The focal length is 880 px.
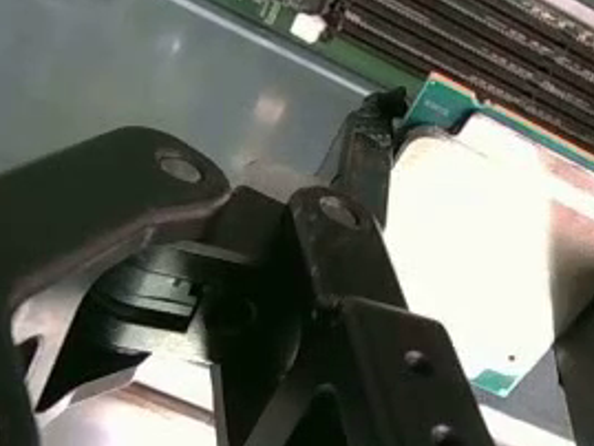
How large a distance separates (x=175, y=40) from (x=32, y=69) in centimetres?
5.4

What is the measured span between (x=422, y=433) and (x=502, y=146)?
77 millimetres

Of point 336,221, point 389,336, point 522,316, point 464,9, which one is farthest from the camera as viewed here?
point 464,9

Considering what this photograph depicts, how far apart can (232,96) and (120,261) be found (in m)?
0.16

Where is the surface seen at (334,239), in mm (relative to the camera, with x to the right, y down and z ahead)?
(5, 2, 110)

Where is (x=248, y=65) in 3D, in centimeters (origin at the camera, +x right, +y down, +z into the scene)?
(-1.4, -4.9, 28.4)

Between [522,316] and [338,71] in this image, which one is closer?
[522,316]

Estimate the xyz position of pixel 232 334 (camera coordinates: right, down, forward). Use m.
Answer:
(-0.008, 0.014, 0.114)

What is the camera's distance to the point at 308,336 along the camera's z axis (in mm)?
98

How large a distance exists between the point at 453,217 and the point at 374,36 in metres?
0.17

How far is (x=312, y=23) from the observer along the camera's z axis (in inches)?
11.14

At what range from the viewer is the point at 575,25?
0.28 m

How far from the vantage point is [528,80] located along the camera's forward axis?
295 mm

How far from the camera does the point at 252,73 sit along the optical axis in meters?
0.28

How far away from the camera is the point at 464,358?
0.15 meters

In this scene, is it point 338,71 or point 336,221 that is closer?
point 336,221

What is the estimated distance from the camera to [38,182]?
0.10 m

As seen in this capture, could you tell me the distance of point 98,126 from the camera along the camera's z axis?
227 mm

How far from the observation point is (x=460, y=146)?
138 mm

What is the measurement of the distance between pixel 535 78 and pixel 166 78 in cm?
12.4

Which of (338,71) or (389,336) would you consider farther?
(338,71)

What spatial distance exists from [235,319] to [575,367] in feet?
0.21

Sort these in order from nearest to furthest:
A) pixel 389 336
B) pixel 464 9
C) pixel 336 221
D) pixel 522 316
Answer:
pixel 389 336 < pixel 336 221 < pixel 522 316 < pixel 464 9
